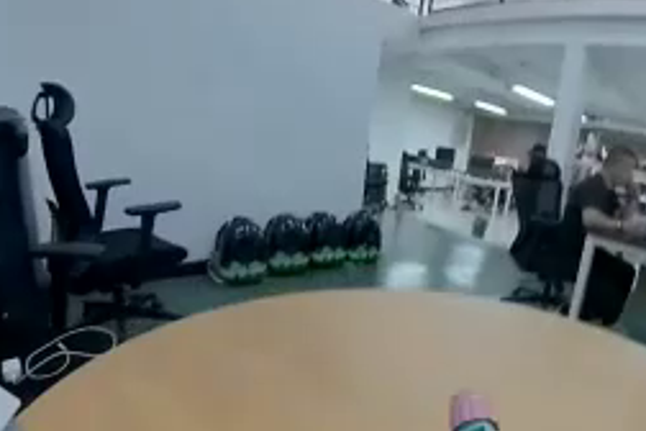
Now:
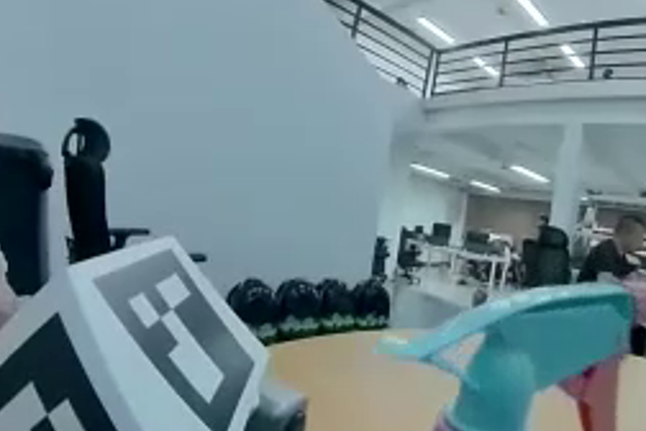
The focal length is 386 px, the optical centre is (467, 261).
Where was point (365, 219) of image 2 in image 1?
[352, 149]
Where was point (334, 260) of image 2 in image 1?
[320, 195]
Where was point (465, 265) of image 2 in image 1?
[469, 190]
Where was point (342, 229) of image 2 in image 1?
[325, 162]
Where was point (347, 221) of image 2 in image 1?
[330, 155]
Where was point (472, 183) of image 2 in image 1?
[477, 104]
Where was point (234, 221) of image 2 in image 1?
[218, 158]
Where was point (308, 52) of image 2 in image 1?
out of view
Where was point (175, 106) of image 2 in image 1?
[147, 48]
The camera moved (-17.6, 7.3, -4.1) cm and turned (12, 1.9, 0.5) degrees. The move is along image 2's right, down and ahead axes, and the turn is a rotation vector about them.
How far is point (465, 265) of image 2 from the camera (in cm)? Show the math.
In image 1: (469, 190)
Lens distortion: small
Without the rotation = (469, 190) rotated by (-12, -1.9, -0.5) degrees = (456, 272)
Disparity in x = 456 - 465 = -9 px, too small to triangulate
Estimated depth ≈ 498.9 cm
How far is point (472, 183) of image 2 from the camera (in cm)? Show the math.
In image 1: (477, 104)
Lens distortion: small
Without the rotation = (477, 104) rotated by (-12, -1.9, -0.5) degrees = (463, 192)
Disparity in x = 463 - 472 = -9 px, too small to triangulate
Estimated depth ≈ 543.2 cm
